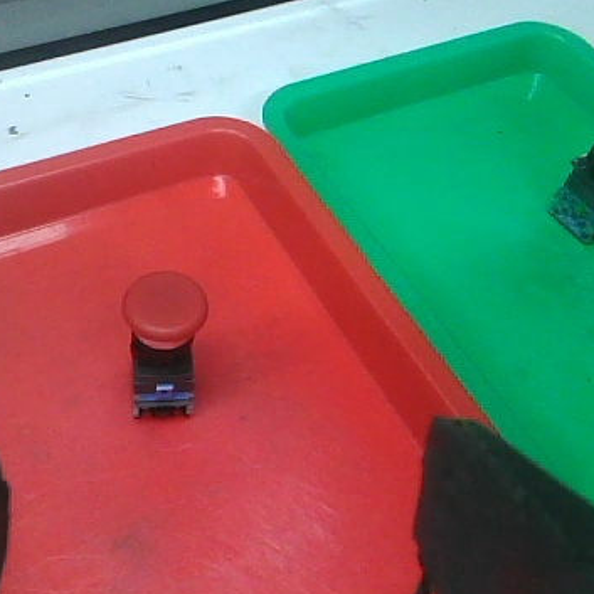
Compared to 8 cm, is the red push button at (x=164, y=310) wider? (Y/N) N
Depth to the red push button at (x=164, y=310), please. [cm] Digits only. 36.1
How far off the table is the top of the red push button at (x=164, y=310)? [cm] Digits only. 7.4
